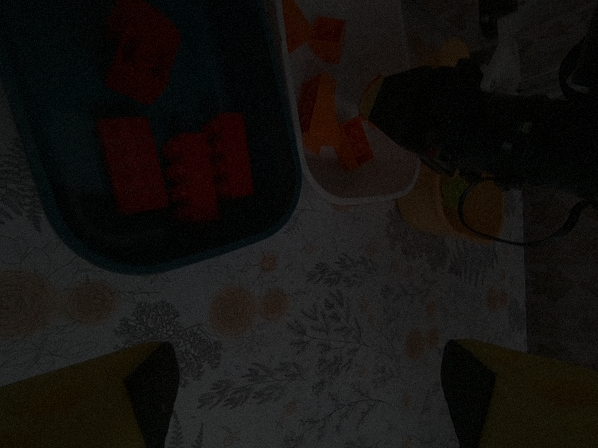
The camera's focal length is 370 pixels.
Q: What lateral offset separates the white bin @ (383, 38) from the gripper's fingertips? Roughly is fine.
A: right by 0.09 m
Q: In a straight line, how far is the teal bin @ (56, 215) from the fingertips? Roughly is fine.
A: 0.15 m
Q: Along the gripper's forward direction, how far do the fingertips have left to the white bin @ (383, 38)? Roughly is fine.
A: 0.38 m
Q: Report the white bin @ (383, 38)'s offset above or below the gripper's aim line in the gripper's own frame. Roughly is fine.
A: up by 0.08 m
